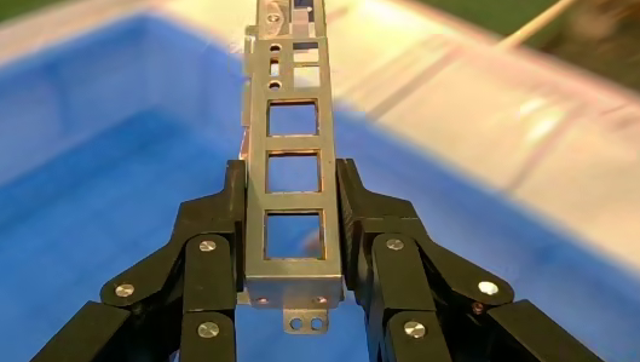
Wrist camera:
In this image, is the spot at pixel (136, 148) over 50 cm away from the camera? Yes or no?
no
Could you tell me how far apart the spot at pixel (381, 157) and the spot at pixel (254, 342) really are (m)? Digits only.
0.114
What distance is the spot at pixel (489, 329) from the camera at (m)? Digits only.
0.106
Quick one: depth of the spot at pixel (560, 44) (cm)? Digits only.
125.9
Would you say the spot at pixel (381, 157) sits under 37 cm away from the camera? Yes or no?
yes
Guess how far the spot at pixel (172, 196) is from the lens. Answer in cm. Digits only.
31.5
